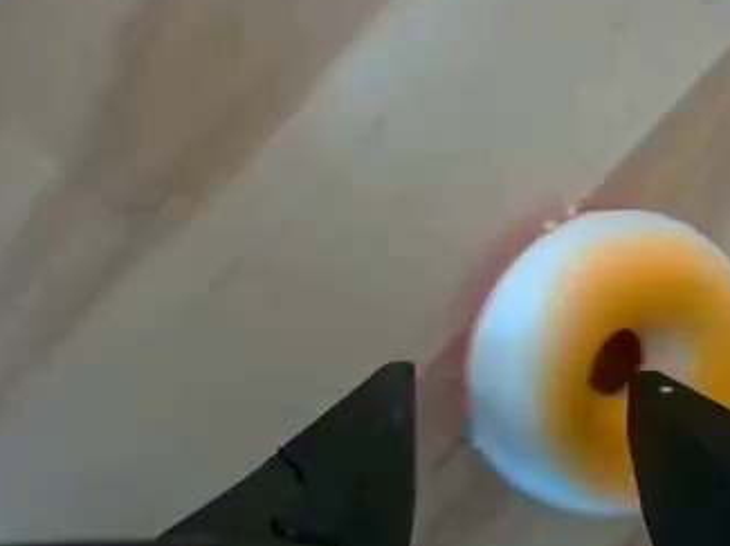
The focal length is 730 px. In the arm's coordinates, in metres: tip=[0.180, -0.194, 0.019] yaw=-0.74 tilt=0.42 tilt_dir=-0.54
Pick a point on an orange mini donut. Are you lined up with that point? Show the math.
Orange mini donut: pixel (618, 299)
Where the gripper would land: (479, 355)
Offset right in the picture: about 0.022 m
Offset up in the picture: about 0.010 m
Picture right, in the arm's axes = (cos(yaw), sin(yaw)) = (cos(-0.74), sin(-0.74)) = (0.738, -0.674)
Picture up, in the arm's axes = (-sin(yaw), cos(yaw)) = (0.674, 0.738)
Move = offset right * picture right + offset up * picture up = 0.022 * (0.738, -0.674) + 0.010 * (0.674, 0.738) = (0.023, -0.007) m
New position = tip + move = (0.180, -0.194) + (0.023, -0.007) = (0.203, -0.201) m
Distance to move = sqrt(0.023^2 + (-0.007)^2) = 0.024 m
Lined up (within 0.02 m)? 0.024 >= 0.02, so no
